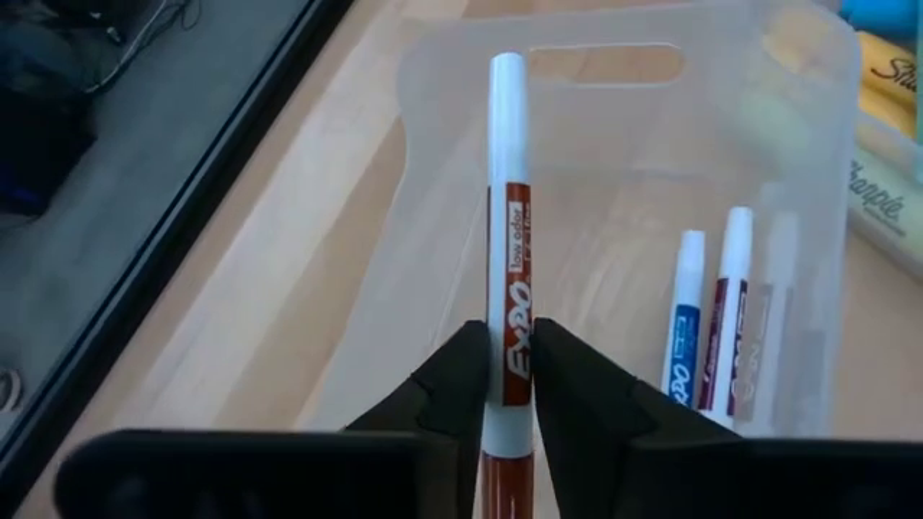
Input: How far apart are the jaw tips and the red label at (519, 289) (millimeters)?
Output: 15 mm.
